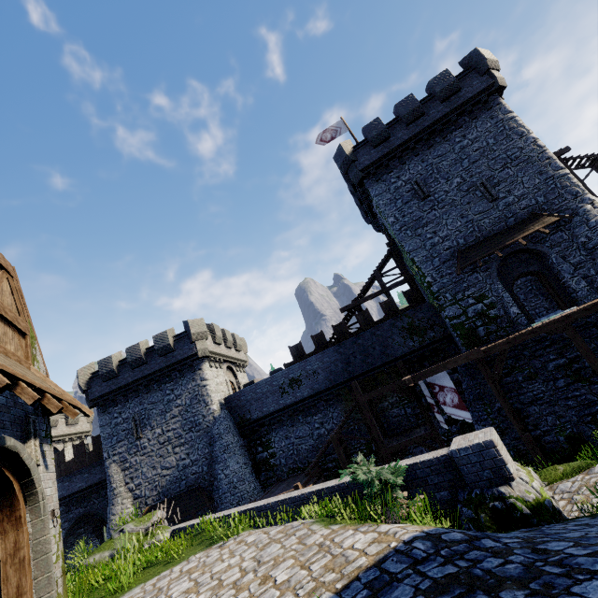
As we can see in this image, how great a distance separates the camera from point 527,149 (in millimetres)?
18266

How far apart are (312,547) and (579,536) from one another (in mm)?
3916

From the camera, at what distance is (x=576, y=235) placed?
16.5m

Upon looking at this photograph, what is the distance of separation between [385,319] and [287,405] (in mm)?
9915

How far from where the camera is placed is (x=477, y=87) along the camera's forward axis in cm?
1961

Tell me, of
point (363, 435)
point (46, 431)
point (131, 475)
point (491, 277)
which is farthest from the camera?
point (131, 475)

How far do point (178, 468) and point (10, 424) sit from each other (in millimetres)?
18113

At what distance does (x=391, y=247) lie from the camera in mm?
23297

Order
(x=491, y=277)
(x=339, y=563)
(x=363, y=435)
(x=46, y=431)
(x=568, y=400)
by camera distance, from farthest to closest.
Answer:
(x=363, y=435) > (x=491, y=277) > (x=568, y=400) > (x=46, y=431) > (x=339, y=563)

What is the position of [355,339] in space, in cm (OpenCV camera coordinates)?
(417, 300, 2208)

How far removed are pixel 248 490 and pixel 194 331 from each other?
12133mm

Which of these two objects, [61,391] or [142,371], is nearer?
[61,391]

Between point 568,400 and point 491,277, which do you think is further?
point 491,277

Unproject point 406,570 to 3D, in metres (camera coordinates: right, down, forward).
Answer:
(1.30, 3.28, 3.61)

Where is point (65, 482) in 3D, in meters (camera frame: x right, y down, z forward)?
(-20.27, 15.97, 26.00)

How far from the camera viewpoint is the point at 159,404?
23703 mm

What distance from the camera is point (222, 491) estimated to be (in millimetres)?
20469

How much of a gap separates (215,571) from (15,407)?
6034 millimetres

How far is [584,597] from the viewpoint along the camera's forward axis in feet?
8.31

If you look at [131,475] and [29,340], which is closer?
[29,340]

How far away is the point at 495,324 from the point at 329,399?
12.0 m

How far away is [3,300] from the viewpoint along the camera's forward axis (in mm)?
8055

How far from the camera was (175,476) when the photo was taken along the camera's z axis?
72.0 ft
